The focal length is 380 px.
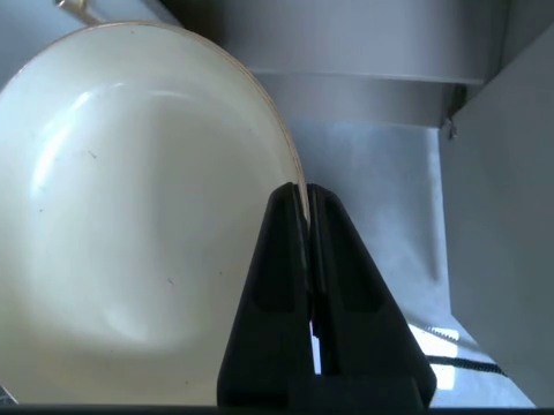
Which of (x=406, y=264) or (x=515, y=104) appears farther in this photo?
(x=406, y=264)

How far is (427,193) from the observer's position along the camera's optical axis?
85.3 centimetres

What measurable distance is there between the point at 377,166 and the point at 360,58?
384 mm

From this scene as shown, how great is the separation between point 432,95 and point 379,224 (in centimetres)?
30.5

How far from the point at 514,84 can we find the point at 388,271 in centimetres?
58.2

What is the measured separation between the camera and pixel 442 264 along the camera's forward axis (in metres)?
0.855

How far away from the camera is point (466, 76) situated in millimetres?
491

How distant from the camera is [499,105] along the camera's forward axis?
0.417 meters

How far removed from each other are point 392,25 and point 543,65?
0.249 meters

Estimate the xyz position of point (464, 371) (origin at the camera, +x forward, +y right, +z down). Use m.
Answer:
(0.820, 0.409, 0.359)

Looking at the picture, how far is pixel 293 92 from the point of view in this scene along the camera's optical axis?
0.816 meters

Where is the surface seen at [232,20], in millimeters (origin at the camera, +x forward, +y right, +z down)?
(573, -68, -286)

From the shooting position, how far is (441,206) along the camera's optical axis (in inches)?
33.39

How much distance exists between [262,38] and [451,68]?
270 mm

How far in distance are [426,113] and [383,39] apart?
27.8 cm

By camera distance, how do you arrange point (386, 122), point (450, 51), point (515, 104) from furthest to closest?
point (386, 122) → point (450, 51) → point (515, 104)

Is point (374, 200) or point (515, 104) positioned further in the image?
point (374, 200)

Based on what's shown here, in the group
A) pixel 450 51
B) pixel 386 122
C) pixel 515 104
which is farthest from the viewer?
pixel 386 122

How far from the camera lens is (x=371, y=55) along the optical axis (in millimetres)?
526

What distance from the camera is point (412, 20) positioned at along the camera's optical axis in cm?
51.3

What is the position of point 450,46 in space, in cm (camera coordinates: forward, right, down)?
(49.9, 23.1, -21.4)

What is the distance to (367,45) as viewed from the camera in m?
0.527

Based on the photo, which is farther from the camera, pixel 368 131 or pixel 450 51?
pixel 368 131
